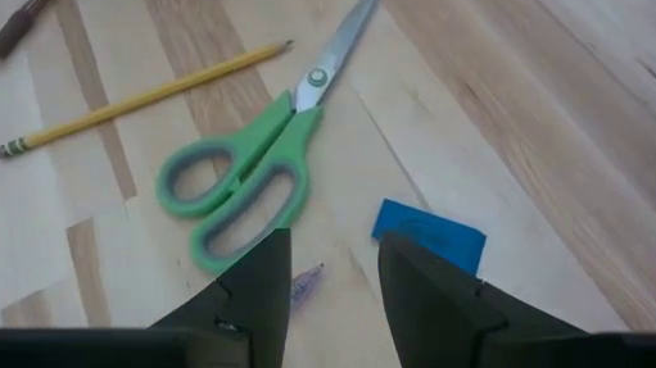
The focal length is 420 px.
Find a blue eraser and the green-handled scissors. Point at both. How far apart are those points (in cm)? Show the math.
Blue eraser: at (453, 240), depth ≈ 19.1 cm
Green-handled scissors: at (265, 149), depth ≈ 22.5 cm
Offset in the image plane ≈ 9.9 cm
Depth offset = 22.5 - 19.1 = 3.4 cm
Distance = √(offset in the image plane² + depth offset²) = √(9.9² + 3.4²) = 10.5 cm
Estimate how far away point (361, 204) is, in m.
0.209
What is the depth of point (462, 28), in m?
0.240
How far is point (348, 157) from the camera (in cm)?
22.0
